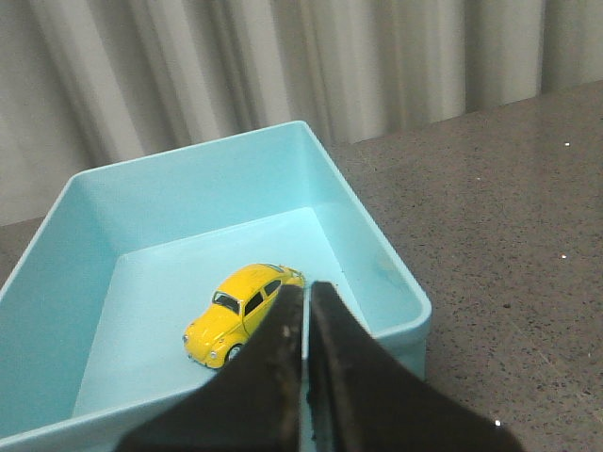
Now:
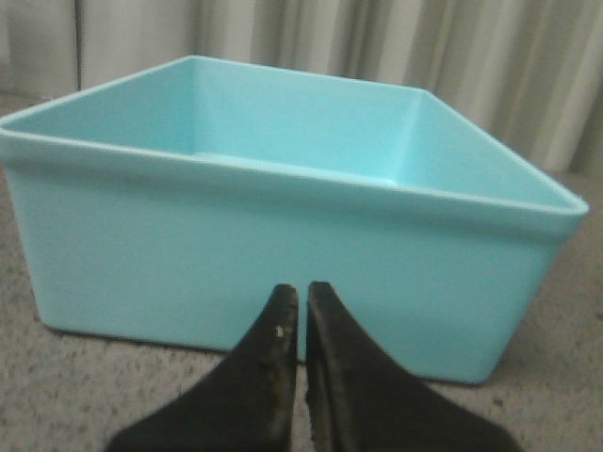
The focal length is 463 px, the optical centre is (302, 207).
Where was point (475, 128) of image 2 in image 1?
[347, 185]
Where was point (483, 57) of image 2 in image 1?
[352, 39]
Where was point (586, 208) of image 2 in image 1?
[431, 309]
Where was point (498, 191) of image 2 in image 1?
[378, 260]
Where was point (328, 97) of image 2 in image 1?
[220, 159]
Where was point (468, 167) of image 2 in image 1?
[354, 222]
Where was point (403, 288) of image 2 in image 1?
hidden
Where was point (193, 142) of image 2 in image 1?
[114, 248]
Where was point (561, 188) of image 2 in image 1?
[413, 278]
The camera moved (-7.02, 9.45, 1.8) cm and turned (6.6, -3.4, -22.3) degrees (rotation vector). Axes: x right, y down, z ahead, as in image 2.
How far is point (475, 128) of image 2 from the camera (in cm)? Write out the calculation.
Match in image 1: (347, 185)
Lens distortion: small
With the camera's turn undone = (347, 185) rotated by (-6.6, 3.4, 22.3) degrees = (369, 261)
Parallax in y = 261 - 128 = 133 px
Pixels from centre = 261 - 207 = 54 px
Depth = (focal length * move down - pixels from centre * move ahead) / parallax = (463 * 9.45 - 54 * 1.8) / 133 = (4375.35 - 97.2) / 133 = 4278.15 / 133 = 32.2 cm
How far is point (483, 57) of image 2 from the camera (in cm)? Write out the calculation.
Match in image 1: (352, 39)
Lens distortion: small
With the camera's turn undone = (352, 39) rotated by (-6.6, 3.4, 22.3) degrees = (426, 130)
Parallax in y = 130 - 57 = 73 px
Pixels from centre = 130 - 207 = -77 px
Depth = (focal length * move down - pixels from centre * move ahead) / parallax = (463 * 9.45 - (-77) * 1.8) / 73 = (4375.35 - (-138.6)) / 73 = 4513.95 / 73 = 61.8 cm
